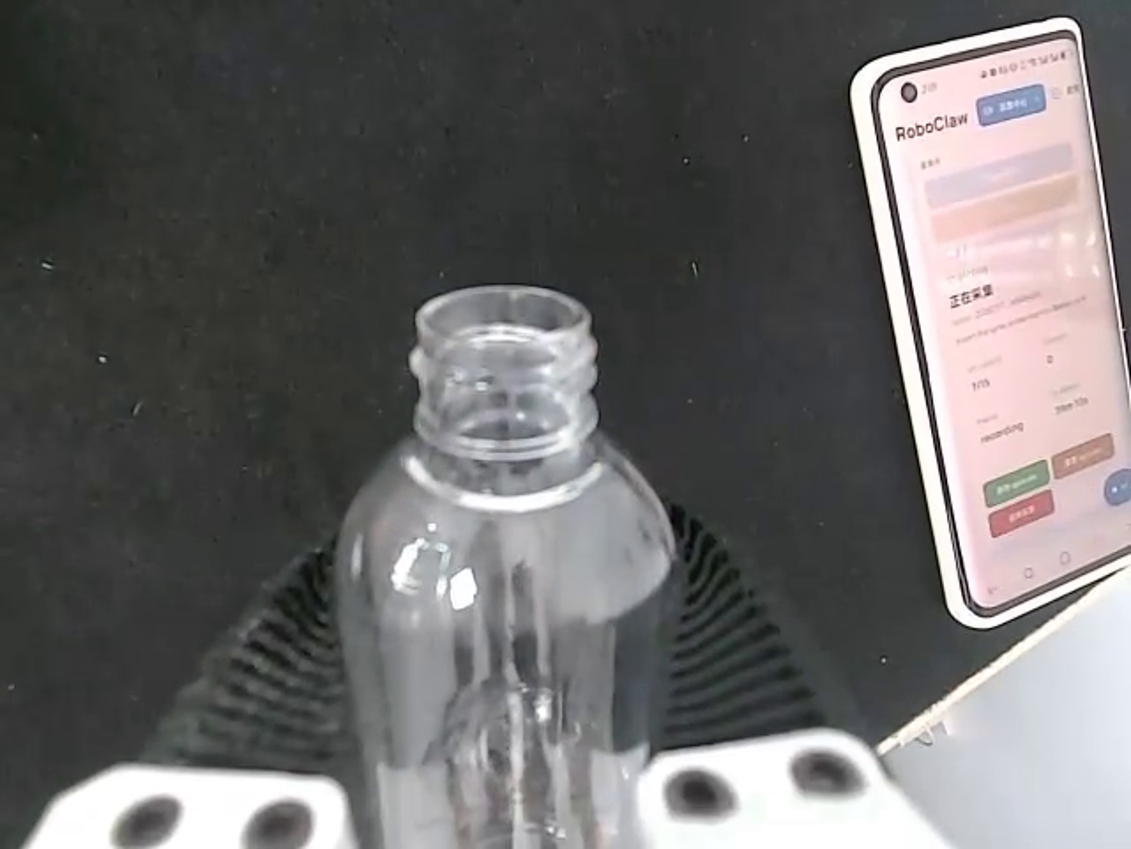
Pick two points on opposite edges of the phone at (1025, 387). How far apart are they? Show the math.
True size ≈ 16.4 cm
Edges: (961, 39), (1063, 594)
Size in the image = √((1063 − 961)² + (594 − 39)²) = 564 px
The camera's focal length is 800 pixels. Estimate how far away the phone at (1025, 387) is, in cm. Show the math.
Distance = focal length × true size ÷ size in the image = 800 × 16.4 ÷ 564 = 23.3 cm
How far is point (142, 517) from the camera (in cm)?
17.7
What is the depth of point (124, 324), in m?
0.17
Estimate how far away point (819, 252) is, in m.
0.21
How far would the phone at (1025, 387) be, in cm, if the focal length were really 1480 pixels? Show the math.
Distance = focal length × true size ÷ size in the image = 1480 × 16.4 ÷ 564 = 43.0 cm
